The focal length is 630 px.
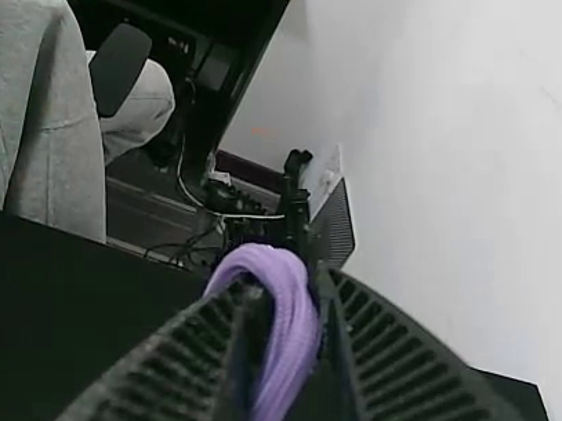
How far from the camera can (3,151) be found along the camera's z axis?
1.972 ft

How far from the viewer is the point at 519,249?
93.3 centimetres

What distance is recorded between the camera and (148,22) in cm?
193.2

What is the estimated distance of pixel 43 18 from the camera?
21.96 inches

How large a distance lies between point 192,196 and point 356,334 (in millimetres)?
1986

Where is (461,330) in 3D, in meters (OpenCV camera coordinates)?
(0.298, 0.198, 1.024)

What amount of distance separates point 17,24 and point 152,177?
1525 millimetres

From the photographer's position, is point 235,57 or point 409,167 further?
point 235,57

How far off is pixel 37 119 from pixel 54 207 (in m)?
0.096

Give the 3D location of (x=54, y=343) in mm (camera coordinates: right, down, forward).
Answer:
(-173, 101, 504)

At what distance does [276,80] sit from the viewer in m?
2.231

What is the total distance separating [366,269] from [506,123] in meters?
0.573

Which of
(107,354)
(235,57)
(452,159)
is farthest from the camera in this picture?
(235,57)

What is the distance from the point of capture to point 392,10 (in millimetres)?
2024

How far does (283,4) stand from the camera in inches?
74.48

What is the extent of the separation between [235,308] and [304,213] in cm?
207.4

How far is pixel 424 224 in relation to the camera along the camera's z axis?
129.6 cm

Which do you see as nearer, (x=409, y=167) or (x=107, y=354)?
(x=107, y=354)

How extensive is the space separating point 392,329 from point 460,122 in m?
1.243

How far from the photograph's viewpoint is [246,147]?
7.900 feet

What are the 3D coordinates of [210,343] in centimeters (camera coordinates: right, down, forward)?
(-1.2, 2.2, 10.7)

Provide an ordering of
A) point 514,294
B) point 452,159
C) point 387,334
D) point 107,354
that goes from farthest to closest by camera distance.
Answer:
point 452,159 > point 514,294 > point 107,354 > point 387,334

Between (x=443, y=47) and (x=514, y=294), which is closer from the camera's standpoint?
(x=514, y=294)
